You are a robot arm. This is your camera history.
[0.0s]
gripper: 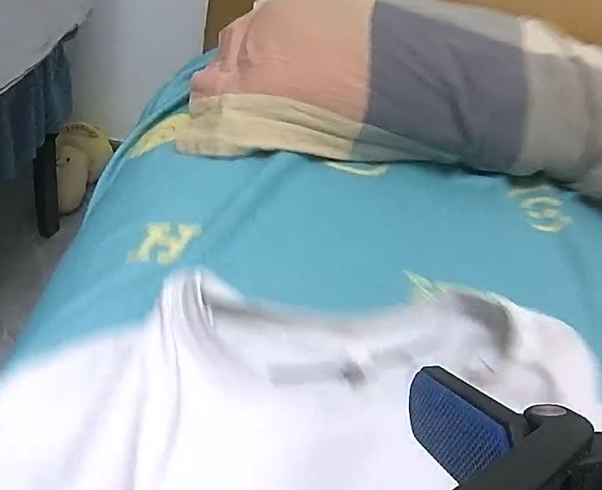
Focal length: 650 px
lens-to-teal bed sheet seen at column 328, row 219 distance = 43.7 centimeters
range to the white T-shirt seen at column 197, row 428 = 26.5 centimeters
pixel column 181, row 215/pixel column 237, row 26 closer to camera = pixel column 181, row 215
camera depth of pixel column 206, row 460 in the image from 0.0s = 25.3 centimeters
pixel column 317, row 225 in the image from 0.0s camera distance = 43.0 centimeters
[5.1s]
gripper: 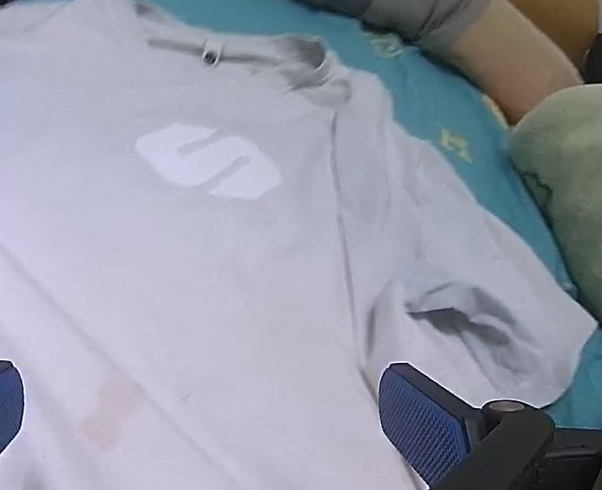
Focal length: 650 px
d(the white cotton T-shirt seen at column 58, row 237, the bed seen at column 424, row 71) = 57.8 centimeters
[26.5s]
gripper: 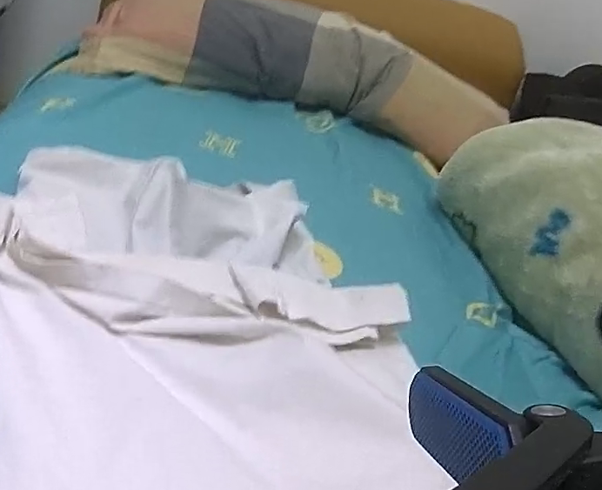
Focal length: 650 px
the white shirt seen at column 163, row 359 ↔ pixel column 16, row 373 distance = 8.5 centimeters
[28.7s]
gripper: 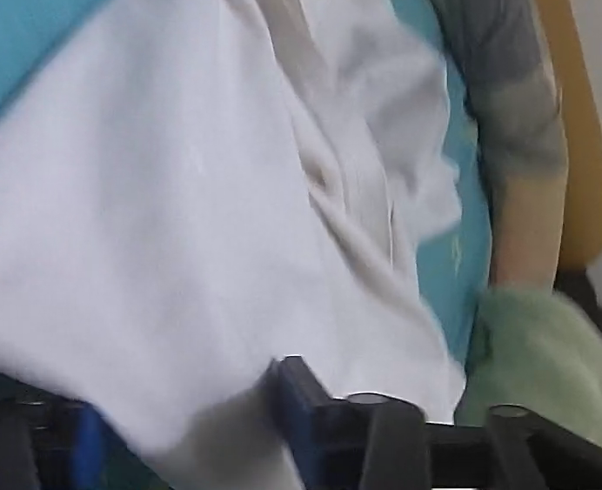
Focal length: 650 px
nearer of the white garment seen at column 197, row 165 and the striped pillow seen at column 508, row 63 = the white garment
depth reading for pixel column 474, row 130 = 82.0 centimeters
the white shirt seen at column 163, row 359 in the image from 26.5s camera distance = 36.4 centimeters
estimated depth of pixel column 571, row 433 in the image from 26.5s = 9.3 centimeters
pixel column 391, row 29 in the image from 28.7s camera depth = 36.4 centimeters
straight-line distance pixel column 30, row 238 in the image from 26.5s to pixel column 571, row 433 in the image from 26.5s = 37.9 centimeters
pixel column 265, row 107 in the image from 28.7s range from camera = 21.7 centimeters
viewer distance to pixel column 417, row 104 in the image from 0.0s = 53.4 centimeters
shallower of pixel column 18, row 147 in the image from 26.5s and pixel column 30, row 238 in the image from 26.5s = pixel column 30, row 238 in the image from 26.5s
